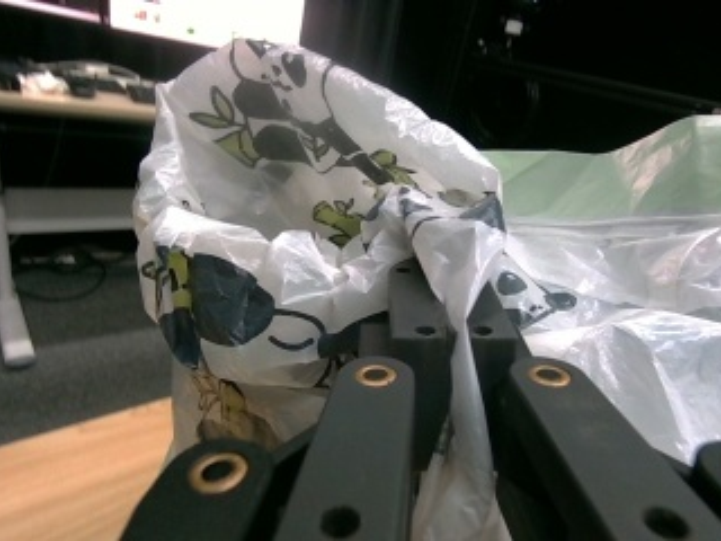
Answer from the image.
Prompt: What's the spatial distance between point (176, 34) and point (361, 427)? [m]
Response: Somewhere around 1.777m.

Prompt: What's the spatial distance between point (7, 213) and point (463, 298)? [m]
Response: Somewhere around 1.815m.

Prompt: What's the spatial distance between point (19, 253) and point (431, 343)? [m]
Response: Somewhere around 2.168m.

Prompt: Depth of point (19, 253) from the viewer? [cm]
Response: Its depth is about 184.2cm.

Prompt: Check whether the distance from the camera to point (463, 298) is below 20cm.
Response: Yes

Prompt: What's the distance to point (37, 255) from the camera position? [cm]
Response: That's 189.8cm.

